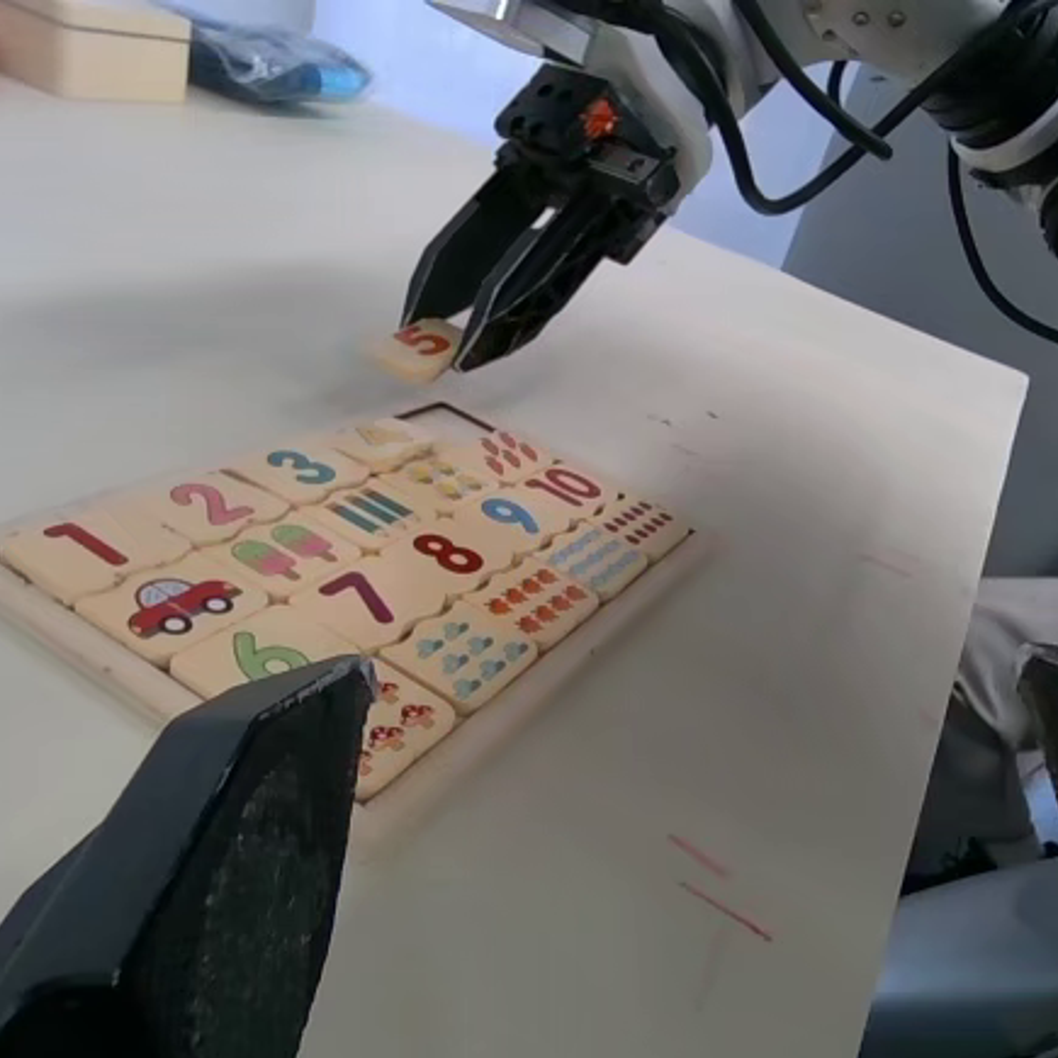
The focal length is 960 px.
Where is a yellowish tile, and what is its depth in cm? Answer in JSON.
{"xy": [271, 643], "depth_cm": 21.9}
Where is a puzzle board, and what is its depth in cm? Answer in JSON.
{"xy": [426, 541], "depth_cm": 27.8}
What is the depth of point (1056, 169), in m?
0.35
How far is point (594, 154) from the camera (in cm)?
32.5
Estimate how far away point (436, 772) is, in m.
0.21
